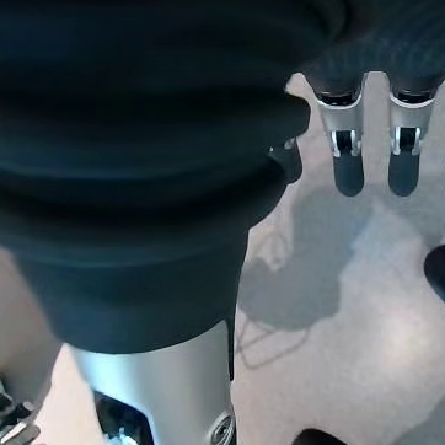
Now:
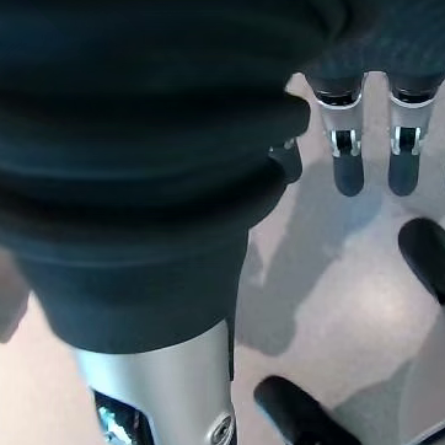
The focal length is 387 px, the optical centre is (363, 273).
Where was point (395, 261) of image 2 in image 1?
[423, 292]
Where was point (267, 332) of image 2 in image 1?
[297, 382]
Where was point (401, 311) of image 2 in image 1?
[437, 344]
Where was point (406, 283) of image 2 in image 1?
[438, 314]
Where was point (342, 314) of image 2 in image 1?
[374, 354]
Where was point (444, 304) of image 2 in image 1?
out of view
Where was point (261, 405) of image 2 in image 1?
out of view
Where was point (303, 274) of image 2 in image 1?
[328, 317]
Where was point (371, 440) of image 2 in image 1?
out of view
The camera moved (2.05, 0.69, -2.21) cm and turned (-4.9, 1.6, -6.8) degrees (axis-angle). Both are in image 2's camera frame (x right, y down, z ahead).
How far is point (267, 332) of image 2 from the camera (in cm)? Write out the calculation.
Same point in image 1: (297, 382)
Lens distortion: small
With the camera's turn undone = (297, 382) rotated by (4.9, -1.6, 6.8) degrees = (277, 339)
Shift in x = 277 - 267 = 10 px
Pixels from centre = 277 - 363 = -86 px
Depth = (focal length * move right - pixels from centre * move ahead) / shift = (387 * 2.05 - (-86) * (-2.21)) / 10 = (793.35 - 190.06) / 10 = 603.29 / 10 = 60.3 cm
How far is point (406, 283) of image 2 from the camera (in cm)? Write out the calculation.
Same point in image 1: (438, 314)
Lens distortion: small
With the camera's turn undone = (438, 314) rotated by (4.9, -1.6, 6.8) degrees = (423, 289)
Shift in x = 423 - 406 = 17 px
Pixels from centre = 423 - 363 = 60 px
Depth = (focal length * move right - pixels from centre * move ahead) / shift = (387 * 2.05 - 60 * (-2.21)) / 17 = (793.35 - (-132.6)) / 17 = 925.95 / 17 = 54.5 cm
